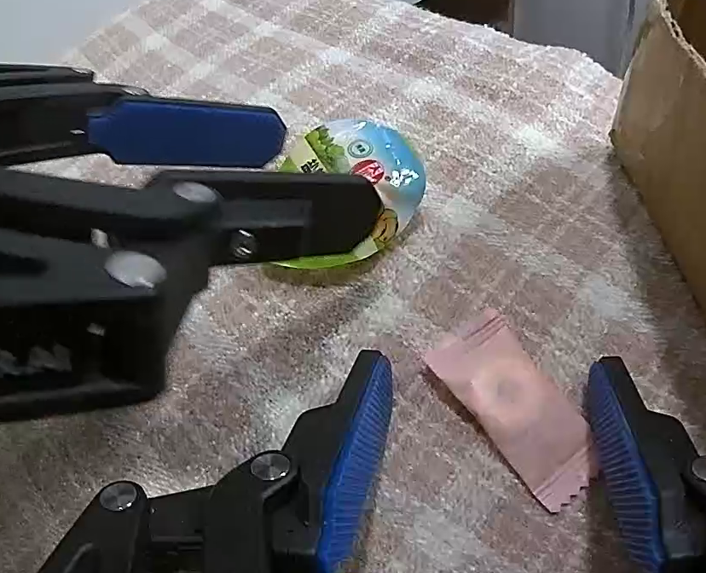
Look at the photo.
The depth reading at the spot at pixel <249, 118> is 14.3 centimeters.
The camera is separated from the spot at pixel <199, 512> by 8.0 centimeters.
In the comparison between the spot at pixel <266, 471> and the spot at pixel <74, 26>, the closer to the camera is the spot at pixel <266, 471>.
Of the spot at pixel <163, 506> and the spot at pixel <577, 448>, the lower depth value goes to the spot at pixel <163, 506>.
